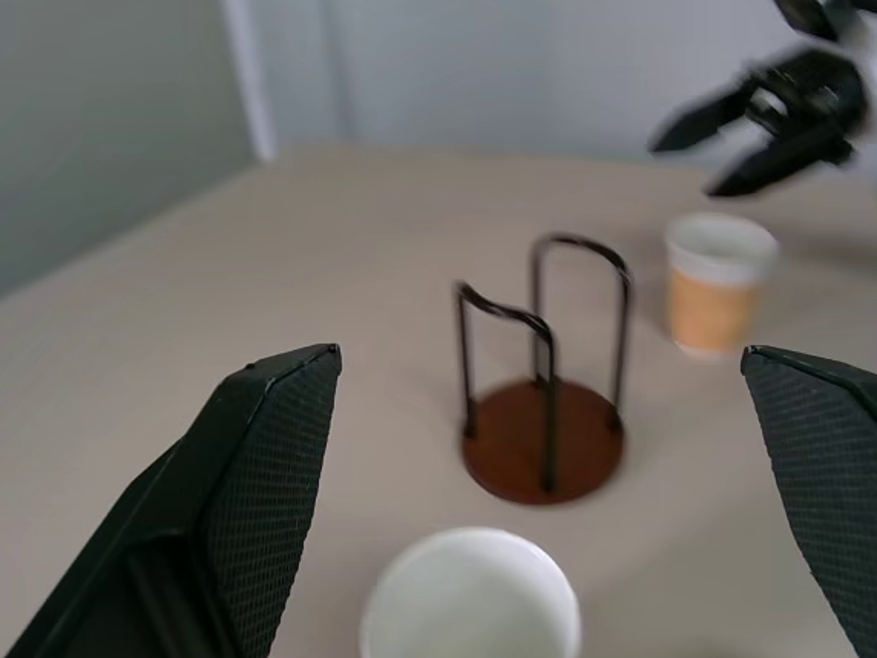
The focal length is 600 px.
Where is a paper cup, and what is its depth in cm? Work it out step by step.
Location: (701, 299)
Opposite edges: (670, 286), (761, 286)
Size in the image = 761 − 670 = 91 px
Actual size ≈ 5.8 cm
Depth = focal length × actual size / size in the image = 600 × 5.8 / 91 = 38.2 cm
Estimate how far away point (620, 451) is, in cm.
35.8
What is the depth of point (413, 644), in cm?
23.2
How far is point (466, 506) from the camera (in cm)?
34.4
